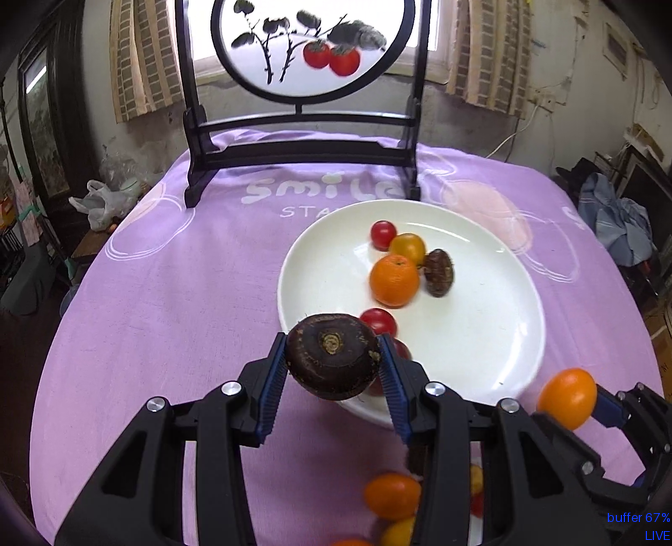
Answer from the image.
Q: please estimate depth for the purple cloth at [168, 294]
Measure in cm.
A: That's 23.2 cm.
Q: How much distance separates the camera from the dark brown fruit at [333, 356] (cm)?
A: The camera is 10.1 cm from the dark brown fruit at [333, 356].
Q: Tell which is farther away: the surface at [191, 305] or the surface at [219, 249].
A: Farther: the surface at [219, 249]
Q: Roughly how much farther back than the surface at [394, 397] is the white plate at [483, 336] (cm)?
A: Around 12.4 cm, I think.
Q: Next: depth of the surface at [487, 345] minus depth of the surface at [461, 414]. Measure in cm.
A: Around 13.9 cm deeper.
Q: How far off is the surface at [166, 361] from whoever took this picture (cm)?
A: Roughly 18.7 cm from the viewpoint.
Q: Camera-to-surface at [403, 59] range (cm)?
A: Close to 65.6 cm.
